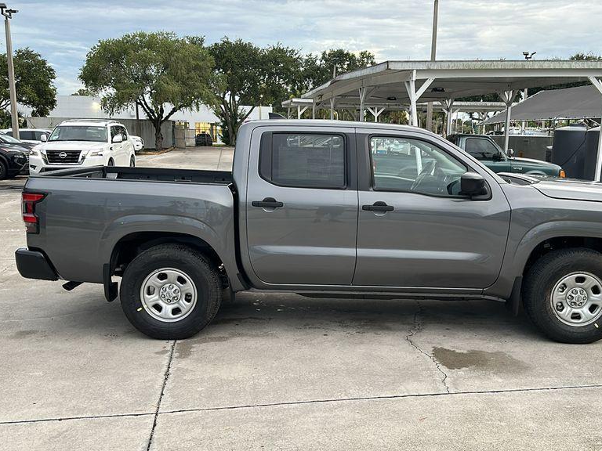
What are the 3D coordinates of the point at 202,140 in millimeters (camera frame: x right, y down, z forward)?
(-8394, -7287, 54187)

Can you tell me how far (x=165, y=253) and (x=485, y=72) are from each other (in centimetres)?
1123

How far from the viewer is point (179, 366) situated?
4786 mm

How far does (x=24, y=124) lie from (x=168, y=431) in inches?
1978

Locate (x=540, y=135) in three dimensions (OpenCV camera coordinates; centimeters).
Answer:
(1170, -439, 2999)

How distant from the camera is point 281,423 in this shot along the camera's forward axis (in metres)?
3.84

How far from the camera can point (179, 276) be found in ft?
17.3

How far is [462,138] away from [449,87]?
5.59 m

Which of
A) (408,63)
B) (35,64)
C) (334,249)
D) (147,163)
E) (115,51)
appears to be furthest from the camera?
(35,64)

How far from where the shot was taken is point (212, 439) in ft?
12.0

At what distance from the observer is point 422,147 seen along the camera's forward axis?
5.29 m

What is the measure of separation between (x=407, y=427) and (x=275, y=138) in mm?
2661

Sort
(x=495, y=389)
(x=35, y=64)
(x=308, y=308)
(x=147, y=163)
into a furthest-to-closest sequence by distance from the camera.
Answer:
(x=35, y=64)
(x=147, y=163)
(x=308, y=308)
(x=495, y=389)

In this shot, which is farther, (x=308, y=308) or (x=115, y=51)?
(x=115, y=51)

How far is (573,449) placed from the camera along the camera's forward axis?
3490mm

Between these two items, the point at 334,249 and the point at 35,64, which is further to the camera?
the point at 35,64

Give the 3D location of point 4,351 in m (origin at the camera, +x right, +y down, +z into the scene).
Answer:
(-2.37, 1.01, 5.15)

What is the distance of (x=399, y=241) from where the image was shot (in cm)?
514

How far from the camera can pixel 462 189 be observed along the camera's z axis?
195 inches

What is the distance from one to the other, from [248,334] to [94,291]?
2.37 meters

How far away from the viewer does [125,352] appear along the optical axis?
201 inches

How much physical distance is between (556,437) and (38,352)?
3.90m

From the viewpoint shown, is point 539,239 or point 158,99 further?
point 158,99
